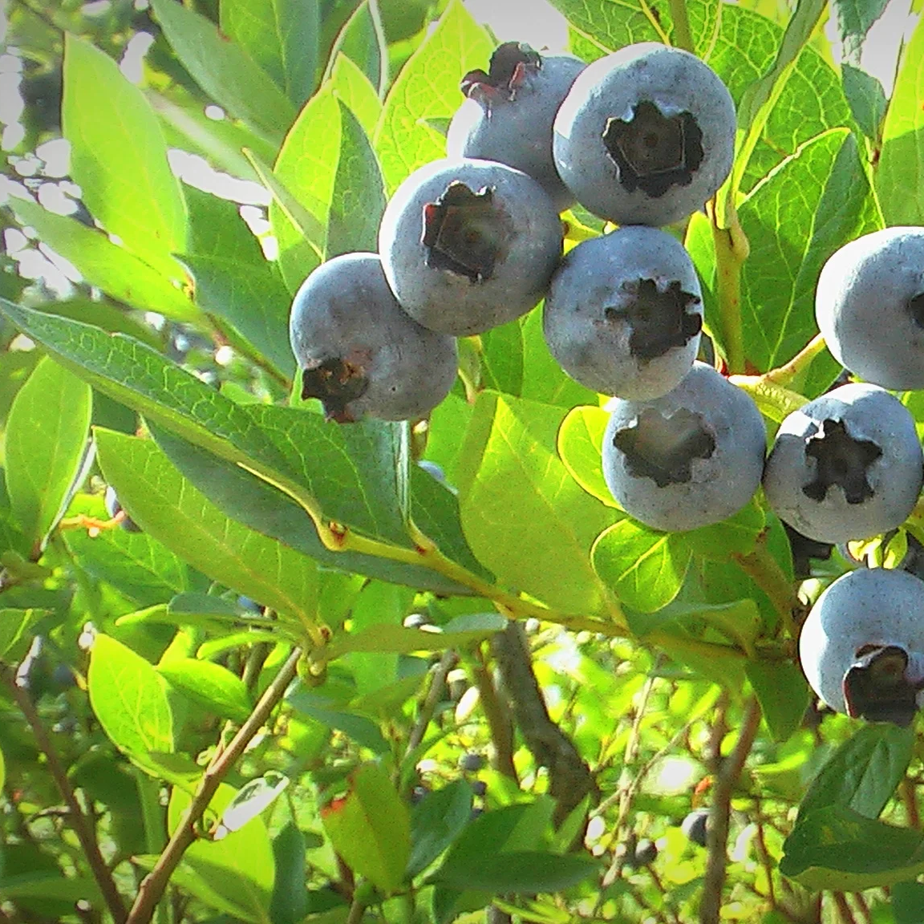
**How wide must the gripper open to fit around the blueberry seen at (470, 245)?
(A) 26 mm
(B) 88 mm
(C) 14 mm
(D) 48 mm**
C

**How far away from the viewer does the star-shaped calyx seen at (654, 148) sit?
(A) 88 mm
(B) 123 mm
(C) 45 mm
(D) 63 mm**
B

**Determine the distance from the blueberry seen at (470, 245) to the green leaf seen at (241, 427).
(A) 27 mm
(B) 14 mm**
A

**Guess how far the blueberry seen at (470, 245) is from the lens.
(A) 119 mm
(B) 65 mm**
A

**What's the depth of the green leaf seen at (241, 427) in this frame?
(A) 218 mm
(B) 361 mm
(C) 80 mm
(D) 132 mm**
D

